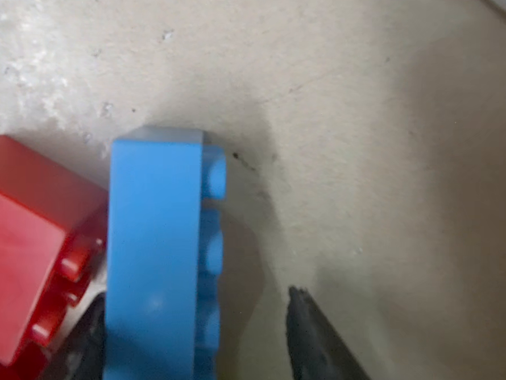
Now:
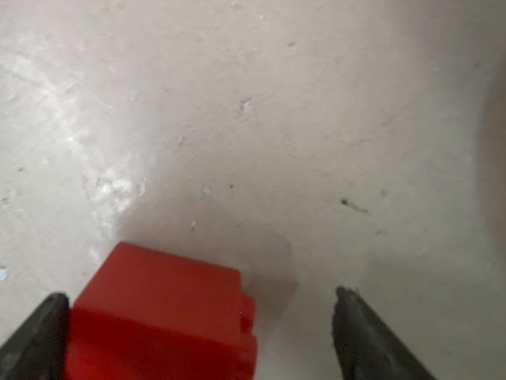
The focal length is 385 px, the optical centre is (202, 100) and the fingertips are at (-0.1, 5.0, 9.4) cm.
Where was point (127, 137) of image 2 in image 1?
[46, 34]
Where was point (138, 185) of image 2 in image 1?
[44, 84]
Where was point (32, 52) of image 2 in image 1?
out of view
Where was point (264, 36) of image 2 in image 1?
out of view
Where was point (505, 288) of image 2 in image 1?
[364, 279]
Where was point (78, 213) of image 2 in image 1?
out of view
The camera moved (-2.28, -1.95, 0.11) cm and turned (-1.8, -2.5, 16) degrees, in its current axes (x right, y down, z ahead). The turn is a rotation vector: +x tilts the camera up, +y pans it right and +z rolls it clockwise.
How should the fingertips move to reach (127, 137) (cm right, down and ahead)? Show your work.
Same point in image 1: (46, 34)
Lens distortion: small
Corrected for the turn = (46, 34) rotated by (1.8, 2.5, -16) degrees = (51, 66)
Shift in x = 51 − 127 = -76 px
Pixels from centre = 51 − 202 = -151 px
Depth = (focal length × move right − pixels from centre × move ahead) ÷ shift = (385 × (-2.28) − (-151) × 0.11) ÷ (-76) = (-877.8 − (-16.61)) ÷ (-76) = -861.19 ÷ (-76) = 11.3 cm
Right of the camera = (x − centre x) × depth ÷ focal length = (127 − 202) × 11.3 ÷ 385 = -2.2 cm
Down from the camera = (y − centre y) × depth ÷ focal length = (137 − 100) × 11.3 ÷ 385 = 1.1 cm
Offset = (right, down, depth) − fingertips = (-2.2, 1.1, 11.3) − (-0.1, 5.0, 9.4) = (-2.1, -3.9, 1.9) cm
Is that point where the fingertips would close? no
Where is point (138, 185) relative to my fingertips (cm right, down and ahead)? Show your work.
Same point in image 1: (44, 84)
Lens distortion: small
Corrected for the turn = (44, 84) rotated by (1.8, 2.5, -16) degrees = (63, 114)
Shift in x = 63 − 138 = -75 px
Pixels from centre = 63 − 202 = -139 px
Depth = (focal length × move right − pixels from centre × move ahead) ÷ shift = (385 × (-2.28) − (-139) × 0.11) ÷ (-75) = (-877.8 − (-15.29)) ÷ (-75) = -862.51 ÷ (-75) = 11.5 cm
Right of the camera = (x − centre x) × depth ÷ focal length = (138 − 202) × 11.5 ÷ 385 = -1.9 cm
Down from the camera = (y − centre y) × depth ÷ focal length = (185 − 100) × 11.5 ÷ 385 = 2.5 cm
Offset = (right, down, depth) − fingertips = (-1.9, 2.5, 11.5) − (-0.1, 5.0, 9.4) = (-1.8, -2.5, 2.1) cm
Is that point where the fingertips would close? no
